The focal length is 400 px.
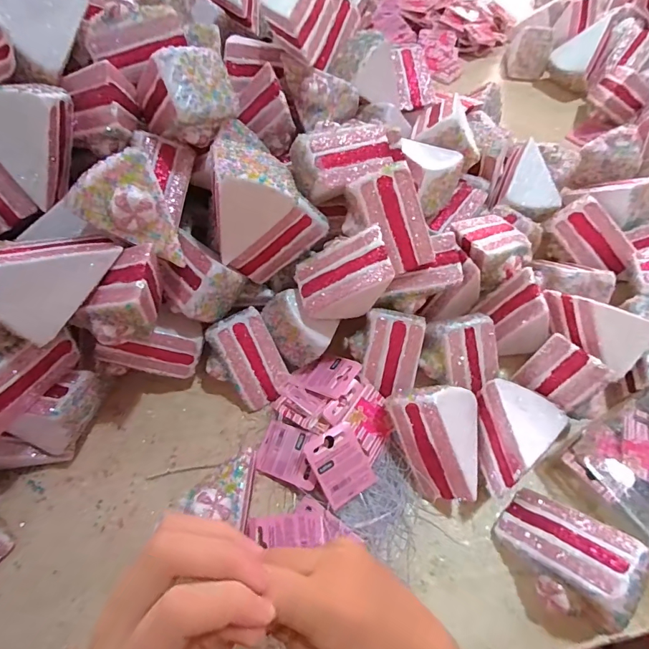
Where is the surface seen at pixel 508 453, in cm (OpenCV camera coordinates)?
(13.3, 9.3, 30.3)

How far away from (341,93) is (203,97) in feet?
0.50

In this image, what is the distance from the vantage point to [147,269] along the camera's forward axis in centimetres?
27.2

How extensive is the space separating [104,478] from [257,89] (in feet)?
1.25

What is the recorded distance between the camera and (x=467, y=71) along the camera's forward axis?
0.66 metres

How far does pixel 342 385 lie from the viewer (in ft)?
1.19

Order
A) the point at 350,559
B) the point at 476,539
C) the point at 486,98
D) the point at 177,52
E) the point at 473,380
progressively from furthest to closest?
the point at 486,98 → the point at 473,380 → the point at 476,539 → the point at 177,52 → the point at 350,559

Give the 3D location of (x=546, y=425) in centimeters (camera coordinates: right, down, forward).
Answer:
(16.7, 7.6, 31.7)

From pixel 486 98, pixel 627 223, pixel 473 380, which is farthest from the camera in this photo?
pixel 486 98

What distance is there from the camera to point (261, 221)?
0.32 meters

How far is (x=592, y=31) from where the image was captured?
23.24 inches

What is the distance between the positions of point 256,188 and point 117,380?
0.24 m

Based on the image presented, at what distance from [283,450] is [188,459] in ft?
0.29

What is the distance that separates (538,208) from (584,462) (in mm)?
263

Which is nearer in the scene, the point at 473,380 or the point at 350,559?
the point at 350,559

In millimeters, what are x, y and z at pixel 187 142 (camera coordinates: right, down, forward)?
(-119, -157, 340)

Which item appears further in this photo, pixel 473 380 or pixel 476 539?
pixel 473 380

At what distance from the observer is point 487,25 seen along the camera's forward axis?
668 millimetres

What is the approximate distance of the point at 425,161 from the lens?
36.9 centimetres

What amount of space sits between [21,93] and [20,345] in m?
0.18

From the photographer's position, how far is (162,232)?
0.29m

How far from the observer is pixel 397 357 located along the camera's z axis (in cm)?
36.7

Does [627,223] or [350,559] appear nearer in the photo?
[350,559]
